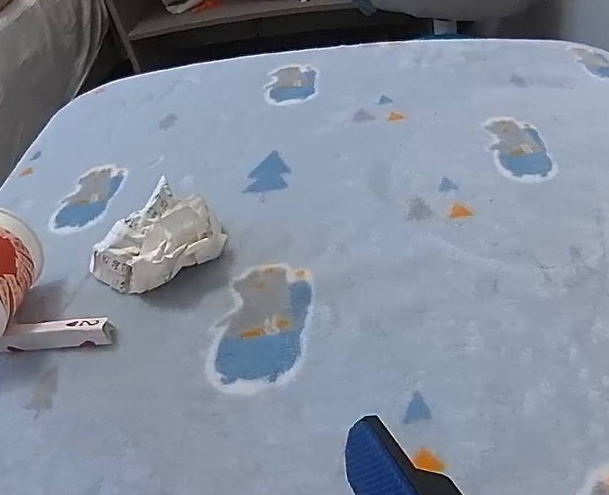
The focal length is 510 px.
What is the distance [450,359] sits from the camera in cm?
24.8

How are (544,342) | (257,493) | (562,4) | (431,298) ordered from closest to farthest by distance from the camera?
(257,493) → (544,342) → (431,298) → (562,4)

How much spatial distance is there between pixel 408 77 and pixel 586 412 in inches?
13.98

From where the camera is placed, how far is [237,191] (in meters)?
0.370

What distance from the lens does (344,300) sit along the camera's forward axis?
0.932 ft

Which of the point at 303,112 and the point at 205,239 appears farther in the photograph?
the point at 303,112

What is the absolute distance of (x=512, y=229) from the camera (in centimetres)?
31.1

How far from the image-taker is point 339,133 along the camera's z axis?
1.348 feet

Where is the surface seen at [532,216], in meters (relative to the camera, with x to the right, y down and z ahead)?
(0.154, -0.022, 0.318)

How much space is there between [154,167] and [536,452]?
1.141ft

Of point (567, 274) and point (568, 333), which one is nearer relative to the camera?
point (568, 333)

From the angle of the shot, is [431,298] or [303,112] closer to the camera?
[431,298]

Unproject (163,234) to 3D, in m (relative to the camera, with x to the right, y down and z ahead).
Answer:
(-0.080, -0.007, 0.285)

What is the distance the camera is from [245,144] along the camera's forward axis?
41.8 centimetres

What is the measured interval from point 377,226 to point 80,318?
19.6 cm

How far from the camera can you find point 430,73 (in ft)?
1.577

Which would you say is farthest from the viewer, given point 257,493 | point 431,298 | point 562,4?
point 562,4

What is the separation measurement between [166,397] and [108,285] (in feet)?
0.328

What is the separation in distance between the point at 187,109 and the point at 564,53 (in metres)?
0.428

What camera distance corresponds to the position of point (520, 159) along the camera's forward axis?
0.365 metres

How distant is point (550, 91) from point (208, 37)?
52.08 inches

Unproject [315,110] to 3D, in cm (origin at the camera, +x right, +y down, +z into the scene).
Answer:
(1.4, -12.0, 44.6)

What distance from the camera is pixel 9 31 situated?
0.972 metres
